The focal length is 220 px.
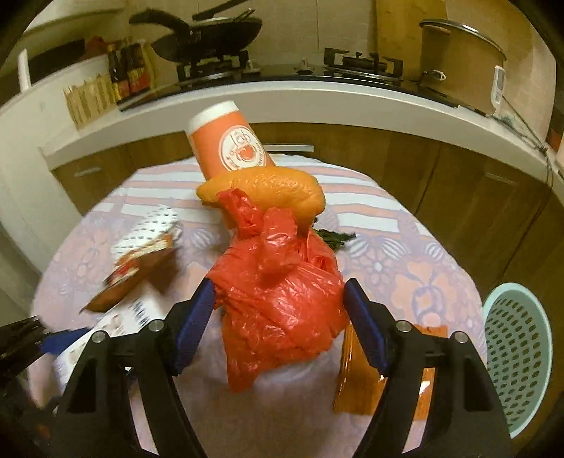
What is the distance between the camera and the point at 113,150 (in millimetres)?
334

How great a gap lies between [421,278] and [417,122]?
0.226m

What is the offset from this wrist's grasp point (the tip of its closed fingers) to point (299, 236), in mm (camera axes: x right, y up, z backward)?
(10, 32, -5)

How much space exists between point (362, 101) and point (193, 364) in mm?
347

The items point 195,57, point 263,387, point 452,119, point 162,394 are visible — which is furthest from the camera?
point 195,57

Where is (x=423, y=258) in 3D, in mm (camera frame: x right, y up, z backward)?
(146, -30, -188)

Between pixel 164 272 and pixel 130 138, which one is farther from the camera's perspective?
pixel 130 138

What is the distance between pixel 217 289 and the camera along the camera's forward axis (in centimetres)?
10.6

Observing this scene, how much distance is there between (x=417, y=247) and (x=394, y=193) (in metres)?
0.199

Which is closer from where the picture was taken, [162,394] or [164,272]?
[162,394]

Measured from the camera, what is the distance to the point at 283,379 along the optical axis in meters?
0.130

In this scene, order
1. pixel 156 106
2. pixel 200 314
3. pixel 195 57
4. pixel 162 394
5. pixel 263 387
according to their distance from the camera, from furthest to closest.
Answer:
1. pixel 195 57
2. pixel 156 106
3. pixel 263 387
4. pixel 200 314
5. pixel 162 394

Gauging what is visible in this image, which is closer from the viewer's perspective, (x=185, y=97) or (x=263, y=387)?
(x=263, y=387)

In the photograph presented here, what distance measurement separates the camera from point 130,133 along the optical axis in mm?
294

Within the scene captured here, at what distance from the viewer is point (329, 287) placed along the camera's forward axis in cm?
11.2

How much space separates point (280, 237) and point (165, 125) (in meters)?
0.314

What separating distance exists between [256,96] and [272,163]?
0.462 feet

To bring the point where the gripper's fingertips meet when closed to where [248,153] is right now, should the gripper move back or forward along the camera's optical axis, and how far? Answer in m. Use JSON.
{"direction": "forward", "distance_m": 0.037}

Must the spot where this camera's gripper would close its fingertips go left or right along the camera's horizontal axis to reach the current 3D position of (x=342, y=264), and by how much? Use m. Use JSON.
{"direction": "right", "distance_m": 0.053}

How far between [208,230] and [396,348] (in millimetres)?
206

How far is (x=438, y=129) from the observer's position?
24.4 centimetres

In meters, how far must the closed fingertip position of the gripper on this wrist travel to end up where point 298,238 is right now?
0.033

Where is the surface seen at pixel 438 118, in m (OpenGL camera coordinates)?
(0.236, 0.166, -0.231)

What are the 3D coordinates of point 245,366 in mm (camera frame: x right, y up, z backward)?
(-18, -69, -92)

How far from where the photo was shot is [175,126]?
28.9cm

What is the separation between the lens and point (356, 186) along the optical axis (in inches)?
10.02

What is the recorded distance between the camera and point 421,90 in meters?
0.314
